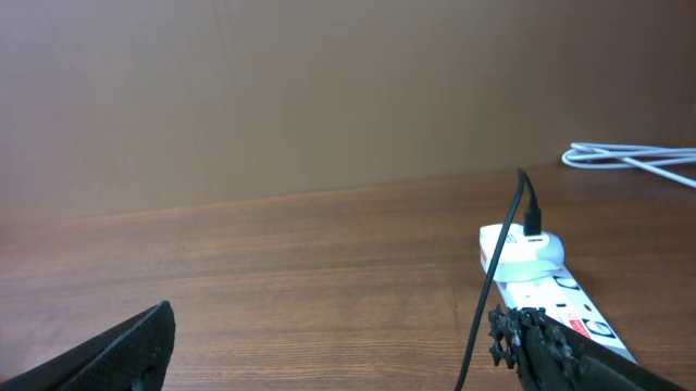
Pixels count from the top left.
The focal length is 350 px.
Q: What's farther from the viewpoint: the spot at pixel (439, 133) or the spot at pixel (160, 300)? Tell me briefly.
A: The spot at pixel (439, 133) is deeper.
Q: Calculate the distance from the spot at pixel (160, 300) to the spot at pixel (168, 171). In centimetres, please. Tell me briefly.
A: The distance is about 31.1 cm.
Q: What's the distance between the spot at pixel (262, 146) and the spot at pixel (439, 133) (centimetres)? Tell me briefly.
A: approx 30.7 cm
